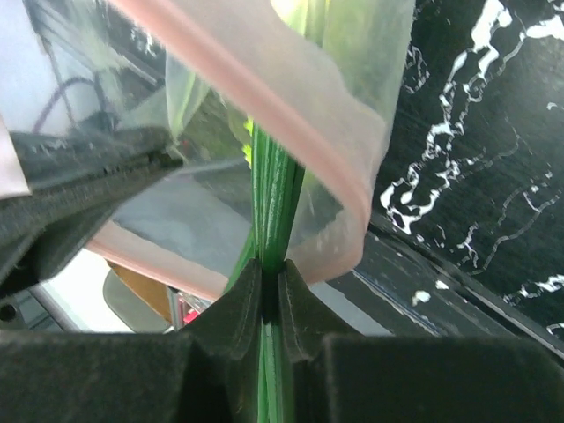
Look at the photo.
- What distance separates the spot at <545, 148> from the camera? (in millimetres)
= 242
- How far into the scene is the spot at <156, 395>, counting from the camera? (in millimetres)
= 30
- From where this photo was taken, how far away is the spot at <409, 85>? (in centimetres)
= 27.6
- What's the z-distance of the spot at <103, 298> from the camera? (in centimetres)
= 158.3
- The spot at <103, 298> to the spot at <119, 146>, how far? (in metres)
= 1.697
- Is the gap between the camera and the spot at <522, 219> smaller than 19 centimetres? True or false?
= False
